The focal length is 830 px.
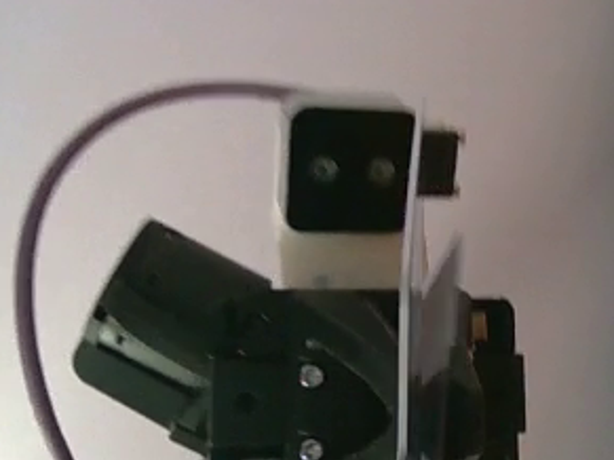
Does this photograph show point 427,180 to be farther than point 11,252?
No

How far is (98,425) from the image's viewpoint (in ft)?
2.376

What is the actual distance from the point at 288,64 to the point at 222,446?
20.46 inches

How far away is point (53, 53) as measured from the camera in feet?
2.413

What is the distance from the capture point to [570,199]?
715 millimetres

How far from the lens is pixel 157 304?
32.1cm

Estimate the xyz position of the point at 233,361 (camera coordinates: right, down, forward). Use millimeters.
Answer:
(-22, 40, 254)

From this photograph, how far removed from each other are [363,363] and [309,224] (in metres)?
0.061

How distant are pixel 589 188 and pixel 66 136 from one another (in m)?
0.459

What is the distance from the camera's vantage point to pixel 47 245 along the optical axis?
0.737 meters

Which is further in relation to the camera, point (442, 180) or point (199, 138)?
point (199, 138)

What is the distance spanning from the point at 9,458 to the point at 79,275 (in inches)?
6.74

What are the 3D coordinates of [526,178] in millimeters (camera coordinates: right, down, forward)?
(195, -46, 717)

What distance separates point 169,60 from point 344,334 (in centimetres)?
55.4

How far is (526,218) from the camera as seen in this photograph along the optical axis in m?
0.719

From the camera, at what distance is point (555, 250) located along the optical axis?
2.354 feet

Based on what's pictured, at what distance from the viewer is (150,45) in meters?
0.732

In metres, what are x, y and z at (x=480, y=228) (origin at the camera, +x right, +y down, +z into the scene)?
(0.154, -0.001, 0.722)

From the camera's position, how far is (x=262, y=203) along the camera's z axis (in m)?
0.727

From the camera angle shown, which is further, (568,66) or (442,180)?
(568,66)

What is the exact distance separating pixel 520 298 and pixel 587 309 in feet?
0.203
